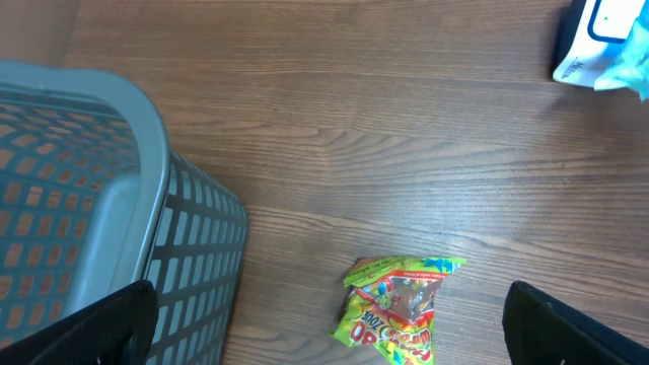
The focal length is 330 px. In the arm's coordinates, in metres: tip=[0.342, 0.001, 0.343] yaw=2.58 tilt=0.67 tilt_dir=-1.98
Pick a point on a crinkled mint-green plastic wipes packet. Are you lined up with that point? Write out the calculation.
Crinkled mint-green plastic wipes packet: pixel (627, 72)
Spot straight below the gripper: (357, 263)
Gap right in the picture: about 0.296 m
Gap up in the picture: about 0.207 m
Picture right, in the arm's axes = (cos(yaw), sin(yaw)) = (cos(2.58), sin(2.58)) = (-0.846, 0.533)
Picture up, in the arm's axes = (-sin(yaw), cos(yaw)) = (-0.533, -0.846)
Move = gap right * picture right + gap up * picture up = 0.296 * (-0.846, 0.533) + 0.207 * (-0.533, -0.846) = (-0.361, -0.017) m
Target = tip + move = (0.342, 0.001) + (-0.361, -0.017) = (-0.019, -0.016) m
Distance to move = sqrt((-0.361)^2 + (-0.017)^2) = 0.361 m
Lined up (within 0.02 m)? 0.361 >= 0.02, so no
